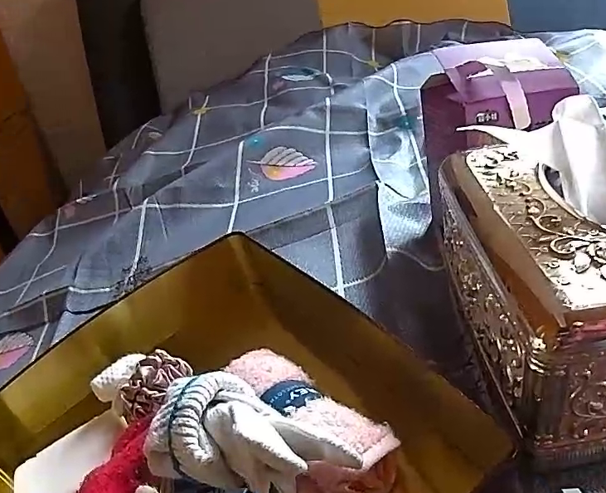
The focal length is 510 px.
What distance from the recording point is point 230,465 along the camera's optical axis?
0.196 meters

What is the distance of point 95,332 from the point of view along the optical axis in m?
0.354

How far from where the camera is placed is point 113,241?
52.7 centimetres

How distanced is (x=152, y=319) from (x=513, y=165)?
0.273m

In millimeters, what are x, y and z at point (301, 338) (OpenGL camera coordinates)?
(-1, -62, -343)

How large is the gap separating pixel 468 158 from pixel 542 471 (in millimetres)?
171

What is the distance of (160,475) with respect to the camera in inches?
8.64

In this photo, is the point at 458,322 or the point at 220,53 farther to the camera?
the point at 220,53

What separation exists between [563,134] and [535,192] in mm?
36

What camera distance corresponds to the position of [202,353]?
1.176 feet

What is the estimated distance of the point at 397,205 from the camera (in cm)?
42.3

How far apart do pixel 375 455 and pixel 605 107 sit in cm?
63.0

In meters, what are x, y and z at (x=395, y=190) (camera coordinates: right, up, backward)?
(0.081, 0.051, -0.452)

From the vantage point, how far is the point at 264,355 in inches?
11.18

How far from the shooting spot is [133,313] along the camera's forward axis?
0.366 metres

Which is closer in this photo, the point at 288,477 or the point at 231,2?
the point at 288,477

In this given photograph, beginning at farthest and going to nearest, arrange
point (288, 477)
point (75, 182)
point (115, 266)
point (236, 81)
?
point (75, 182)
point (236, 81)
point (115, 266)
point (288, 477)

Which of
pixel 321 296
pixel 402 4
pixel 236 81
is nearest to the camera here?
pixel 321 296

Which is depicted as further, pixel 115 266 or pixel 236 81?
pixel 236 81

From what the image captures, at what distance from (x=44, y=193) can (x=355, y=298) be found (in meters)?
1.269

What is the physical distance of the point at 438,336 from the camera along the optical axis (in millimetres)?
306

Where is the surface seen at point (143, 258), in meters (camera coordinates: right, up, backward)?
(-0.166, -0.007, -0.513)

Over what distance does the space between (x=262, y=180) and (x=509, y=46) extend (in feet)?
1.043
